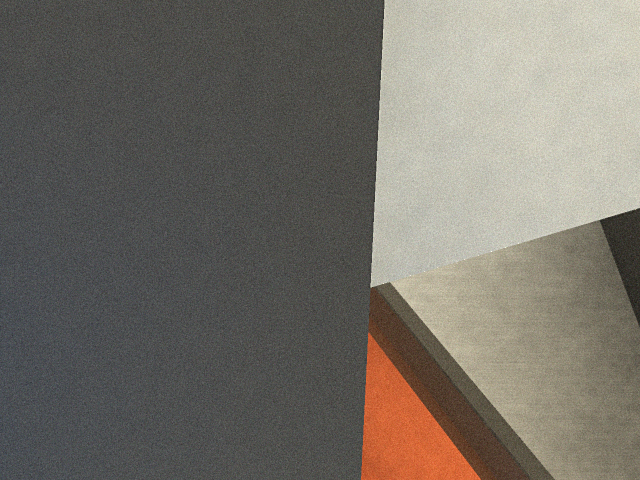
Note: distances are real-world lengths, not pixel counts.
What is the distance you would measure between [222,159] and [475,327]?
61.7cm

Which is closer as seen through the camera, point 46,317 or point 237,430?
point 46,317

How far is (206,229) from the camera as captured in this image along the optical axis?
0.969 feet

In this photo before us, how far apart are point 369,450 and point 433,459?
0.104 metres

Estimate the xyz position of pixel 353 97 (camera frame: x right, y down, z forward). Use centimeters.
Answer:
(0.9, -4.0, 29.2)

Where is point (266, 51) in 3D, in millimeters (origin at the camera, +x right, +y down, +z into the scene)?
(-14, -49, 272)

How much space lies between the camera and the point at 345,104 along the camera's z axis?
0.292 m

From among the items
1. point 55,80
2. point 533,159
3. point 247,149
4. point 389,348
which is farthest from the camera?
point 389,348

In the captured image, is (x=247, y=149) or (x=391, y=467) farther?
(x=391, y=467)

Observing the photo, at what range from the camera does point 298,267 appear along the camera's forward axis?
0.319m

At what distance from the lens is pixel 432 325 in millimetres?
875

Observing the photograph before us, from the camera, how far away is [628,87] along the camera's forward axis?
375 millimetres

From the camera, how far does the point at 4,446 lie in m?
0.307

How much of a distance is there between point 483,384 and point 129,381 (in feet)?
1.779

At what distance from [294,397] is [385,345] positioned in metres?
0.310

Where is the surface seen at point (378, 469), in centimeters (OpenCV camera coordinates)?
(4.0, 15.7, 71.3)

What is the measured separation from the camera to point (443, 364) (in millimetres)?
604

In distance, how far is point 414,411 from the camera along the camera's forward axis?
0.631 m

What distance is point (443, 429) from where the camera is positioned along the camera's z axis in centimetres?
60.0

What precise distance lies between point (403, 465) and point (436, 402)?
0.240ft

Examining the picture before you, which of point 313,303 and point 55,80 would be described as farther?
point 313,303

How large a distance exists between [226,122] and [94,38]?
0.045m

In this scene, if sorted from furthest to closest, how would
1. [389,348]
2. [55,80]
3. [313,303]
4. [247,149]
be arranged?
[389,348]
[313,303]
[247,149]
[55,80]
